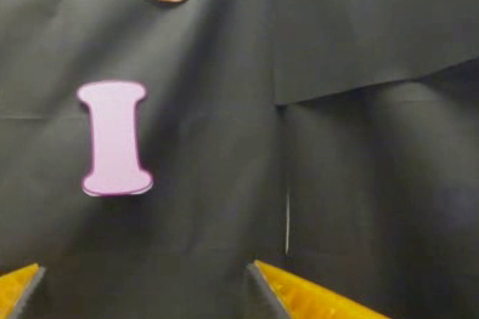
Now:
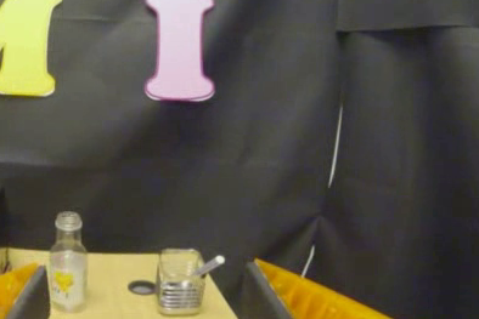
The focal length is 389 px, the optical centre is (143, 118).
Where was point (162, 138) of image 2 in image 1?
[105, 232]
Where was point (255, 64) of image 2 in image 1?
[194, 150]
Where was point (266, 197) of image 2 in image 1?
[222, 279]
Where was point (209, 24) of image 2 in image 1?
[143, 114]
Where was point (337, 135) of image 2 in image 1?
[288, 208]
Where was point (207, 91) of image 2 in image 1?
[145, 183]
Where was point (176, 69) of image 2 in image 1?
[113, 164]
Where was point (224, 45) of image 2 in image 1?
[160, 133]
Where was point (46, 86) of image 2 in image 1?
out of view
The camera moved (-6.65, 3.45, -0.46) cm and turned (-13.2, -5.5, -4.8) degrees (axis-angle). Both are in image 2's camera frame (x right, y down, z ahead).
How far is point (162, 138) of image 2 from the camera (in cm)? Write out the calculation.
Same point in image 1: (105, 232)
Lens distortion: too large to triangulate
Depth by eye ~ 93.6 cm
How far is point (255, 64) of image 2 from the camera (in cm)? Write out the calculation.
Same point in image 1: (194, 150)
Lens distortion: too large to triangulate
Depth by eye ~ 95.8 cm
